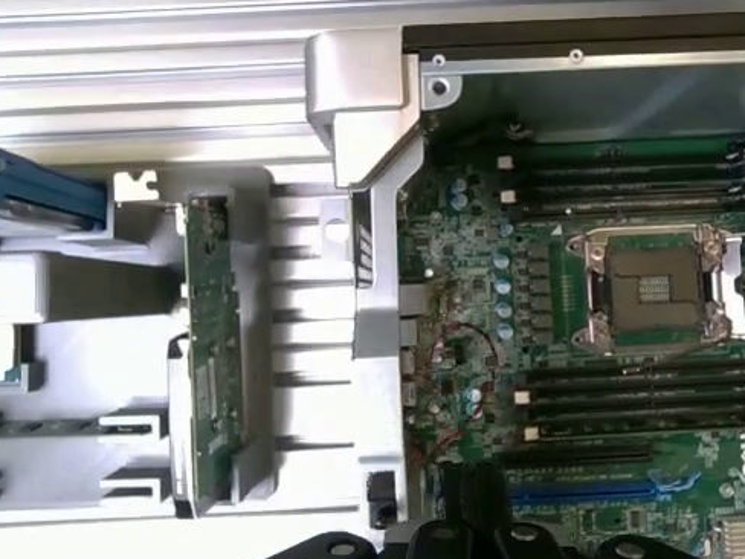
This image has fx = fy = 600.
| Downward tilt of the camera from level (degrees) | 85 |
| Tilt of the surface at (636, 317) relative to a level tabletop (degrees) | 0 |
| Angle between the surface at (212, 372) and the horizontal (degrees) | 86 |
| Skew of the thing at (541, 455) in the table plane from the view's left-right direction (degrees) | 2 |
